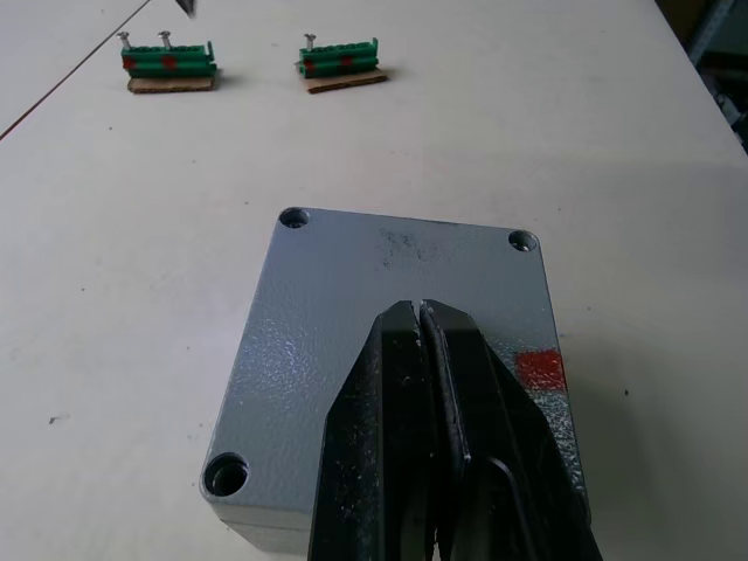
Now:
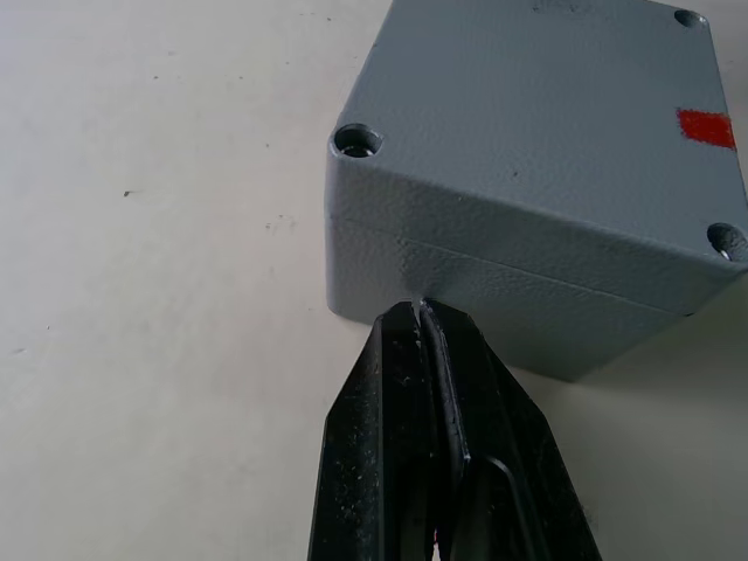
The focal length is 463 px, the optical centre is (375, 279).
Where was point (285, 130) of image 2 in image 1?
[210, 326]
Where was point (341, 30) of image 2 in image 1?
[263, 212]
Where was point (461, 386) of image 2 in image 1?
on the gripper
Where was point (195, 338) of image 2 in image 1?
out of view
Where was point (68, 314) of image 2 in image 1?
out of view
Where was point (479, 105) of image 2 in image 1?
[334, 378]
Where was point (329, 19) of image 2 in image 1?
[251, 201]
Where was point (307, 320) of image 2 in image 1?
[230, 533]
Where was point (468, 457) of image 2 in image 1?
on the gripper
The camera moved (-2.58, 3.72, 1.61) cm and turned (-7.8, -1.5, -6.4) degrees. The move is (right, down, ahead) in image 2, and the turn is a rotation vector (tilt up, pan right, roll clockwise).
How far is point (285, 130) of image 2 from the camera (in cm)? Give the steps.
Same point in image 1: (210, 326)
Lens distortion: small
With the camera's turn undone = (210, 326) rotated by (7.8, 1.5, 6.4) degrees = (223, 245)
Disparity in y = 245 - 130 = 115 px
Pixels from centre = 245 - 279 = -34 px
Depth = (focal length * move down - pixels from centre * move ahead) / disparity = (463 * 3.72 - (-34) * 1.61) / 115 = (1722.36 - (-54.74)) / 115 = 1777.1 / 115 = 15.5 cm
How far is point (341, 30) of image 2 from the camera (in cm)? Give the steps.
Same point in image 1: (263, 212)
Lens distortion: small
With the camera's turn undone = (263, 212) rotated by (7.8, 1.5, 6.4) degrees = (284, 135)
Disparity in y = 135 - 30 = 105 px
Pixels from centre = 135 - 279 = -144 px
Depth = (focal length * move down - pixels from centre * move ahead) / disparity = (463 * 3.72 - (-144) * 1.61) / 105 = (1722.36 - (-231.84)) / 105 = 1954.2 / 105 = 18.6 cm
